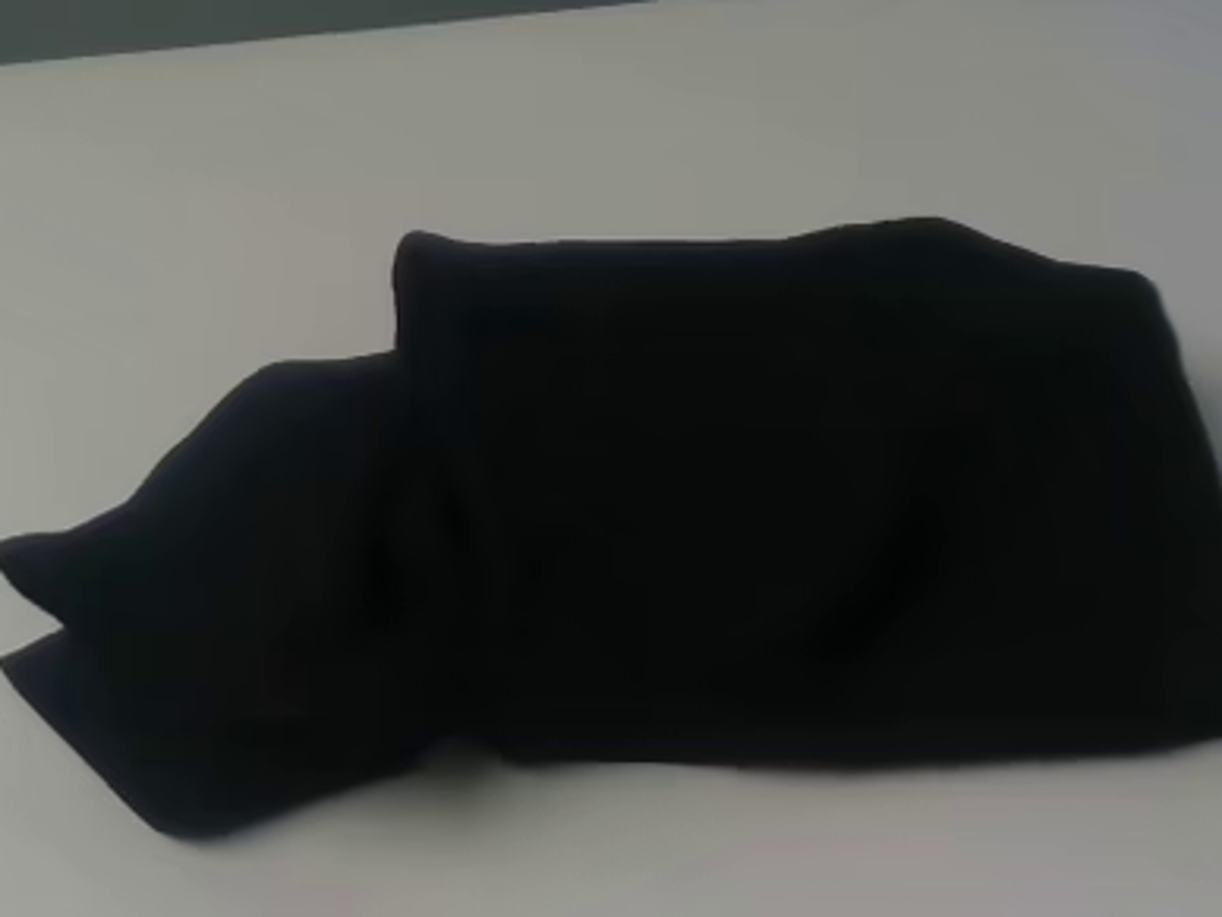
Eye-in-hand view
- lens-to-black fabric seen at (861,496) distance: 0.503 m
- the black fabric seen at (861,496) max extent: 0.314 m
